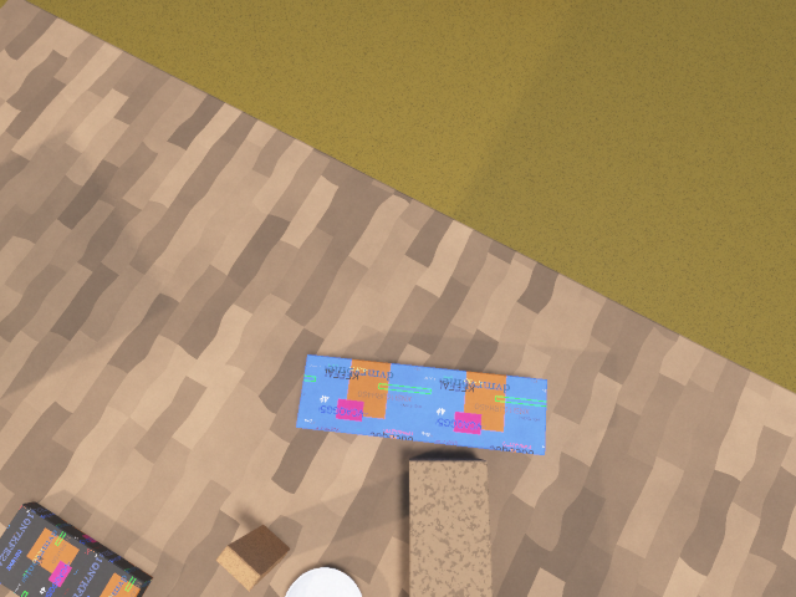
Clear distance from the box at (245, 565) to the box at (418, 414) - 8 centimetres
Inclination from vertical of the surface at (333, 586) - 90 deg
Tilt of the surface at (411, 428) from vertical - 90 deg
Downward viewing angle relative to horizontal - 74 deg
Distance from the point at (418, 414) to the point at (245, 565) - 15 centimetres
